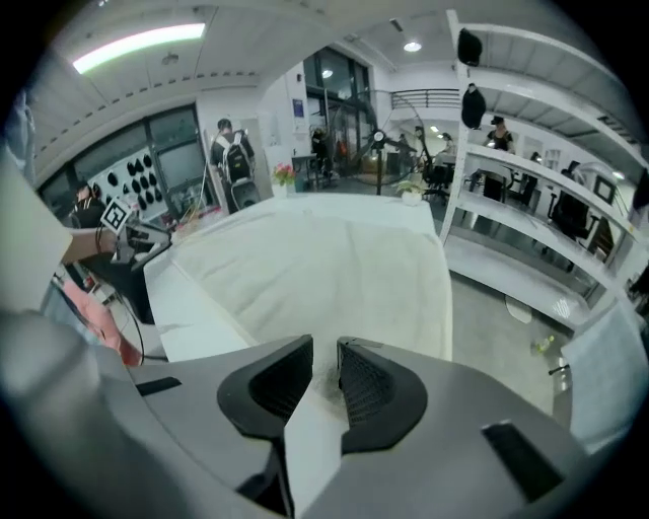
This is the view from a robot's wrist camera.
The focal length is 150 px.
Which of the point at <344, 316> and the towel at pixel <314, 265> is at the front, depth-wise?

The closer one is the point at <344, 316>.

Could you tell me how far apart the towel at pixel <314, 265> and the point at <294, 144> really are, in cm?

About 385.7 centimetres.

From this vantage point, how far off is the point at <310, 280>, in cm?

20.3 centimetres from the camera.

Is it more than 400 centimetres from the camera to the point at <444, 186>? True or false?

False.

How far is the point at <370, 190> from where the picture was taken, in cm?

Estimated at 293.2 centimetres.

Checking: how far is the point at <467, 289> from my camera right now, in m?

Around 0.988 metres.

